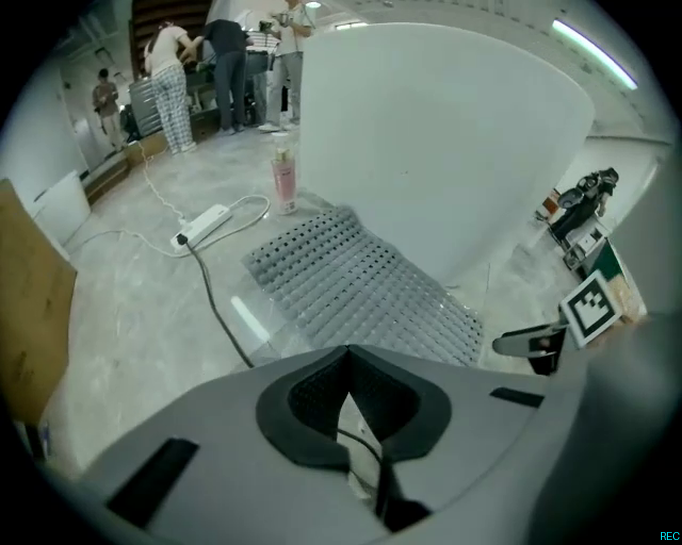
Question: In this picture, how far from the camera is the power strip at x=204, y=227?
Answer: 40 centimetres

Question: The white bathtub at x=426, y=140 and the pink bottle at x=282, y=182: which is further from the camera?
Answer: the pink bottle

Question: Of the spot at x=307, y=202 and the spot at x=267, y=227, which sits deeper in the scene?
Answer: the spot at x=307, y=202

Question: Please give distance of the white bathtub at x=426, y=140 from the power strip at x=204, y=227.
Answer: 64 centimetres

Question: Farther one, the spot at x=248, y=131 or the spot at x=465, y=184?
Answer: the spot at x=248, y=131

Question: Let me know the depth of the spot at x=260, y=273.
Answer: 35 centimetres

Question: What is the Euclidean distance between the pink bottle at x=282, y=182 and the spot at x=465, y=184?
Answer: 47 centimetres

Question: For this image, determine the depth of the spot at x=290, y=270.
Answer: 39 centimetres

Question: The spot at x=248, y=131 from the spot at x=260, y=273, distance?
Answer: 198 centimetres

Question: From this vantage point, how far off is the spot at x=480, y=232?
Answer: 29 centimetres

